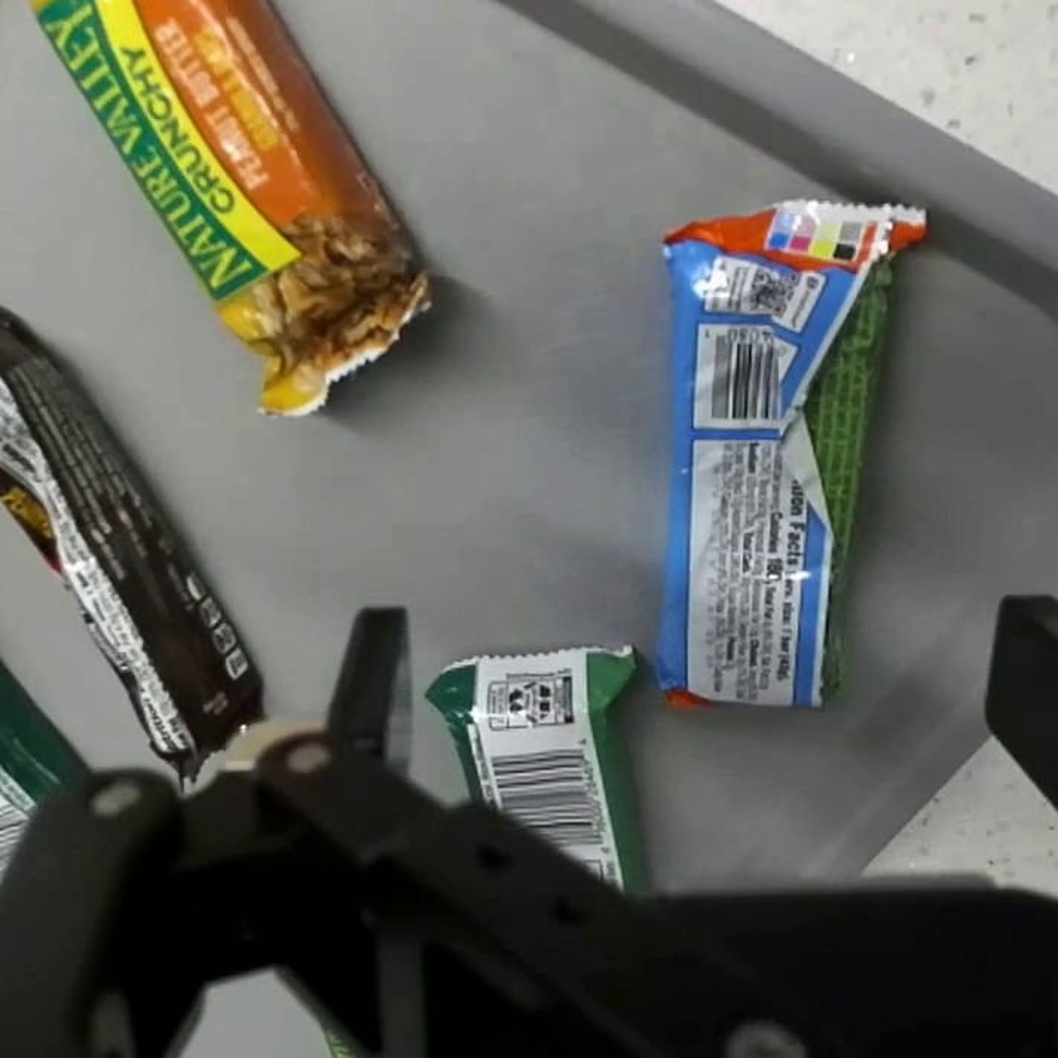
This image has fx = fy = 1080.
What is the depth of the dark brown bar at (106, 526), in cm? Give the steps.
Physical size ≈ 3.2 cm
Endpoints: (49, 563), (157, 495)
Apparent size = √((157 - 49)² + (563 - 495)²) = 128 px
Depth = focal length × physical size / apparent size = 1080 × 3.2 / 128 = 27.0 cm
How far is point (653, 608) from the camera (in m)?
0.283
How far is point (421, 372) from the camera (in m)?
0.264
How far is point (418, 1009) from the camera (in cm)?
9.5
